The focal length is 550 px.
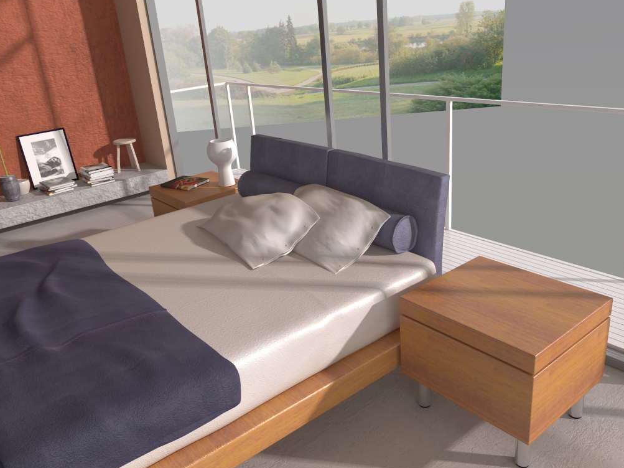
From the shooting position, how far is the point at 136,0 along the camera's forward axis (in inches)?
212

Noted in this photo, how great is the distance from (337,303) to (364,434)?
0.59m

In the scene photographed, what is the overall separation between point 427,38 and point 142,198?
715 inches

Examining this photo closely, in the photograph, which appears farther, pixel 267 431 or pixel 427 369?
pixel 427 369

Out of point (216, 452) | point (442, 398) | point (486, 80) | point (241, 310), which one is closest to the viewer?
point (216, 452)

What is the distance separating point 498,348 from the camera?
199cm

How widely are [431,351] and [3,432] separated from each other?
1.55 metres

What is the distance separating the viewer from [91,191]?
18.3 ft

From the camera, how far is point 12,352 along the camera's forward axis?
6.91 ft

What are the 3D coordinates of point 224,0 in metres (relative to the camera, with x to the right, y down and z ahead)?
(-3.34, -8.88, 21.02)

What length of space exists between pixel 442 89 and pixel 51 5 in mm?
18737

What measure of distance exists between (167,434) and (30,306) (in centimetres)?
103

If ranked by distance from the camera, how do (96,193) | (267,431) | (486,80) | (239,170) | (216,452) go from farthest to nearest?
1. (486,80)
2. (239,170)
3. (96,193)
4. (267,431)
5. (216,452)

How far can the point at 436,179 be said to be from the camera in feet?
8.68

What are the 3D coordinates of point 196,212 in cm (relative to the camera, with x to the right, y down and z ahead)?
(-75, -14, 360)

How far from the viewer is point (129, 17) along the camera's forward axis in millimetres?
5644

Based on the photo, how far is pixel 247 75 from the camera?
22.0 meters

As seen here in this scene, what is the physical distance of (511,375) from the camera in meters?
1.98

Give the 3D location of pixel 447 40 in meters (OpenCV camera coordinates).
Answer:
(5.25, -7.54, 21.41)

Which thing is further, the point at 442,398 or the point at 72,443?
the point at 442,398

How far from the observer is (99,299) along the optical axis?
2488 mm

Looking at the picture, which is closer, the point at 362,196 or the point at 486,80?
the point at 362,196

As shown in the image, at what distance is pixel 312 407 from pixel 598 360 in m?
1.18
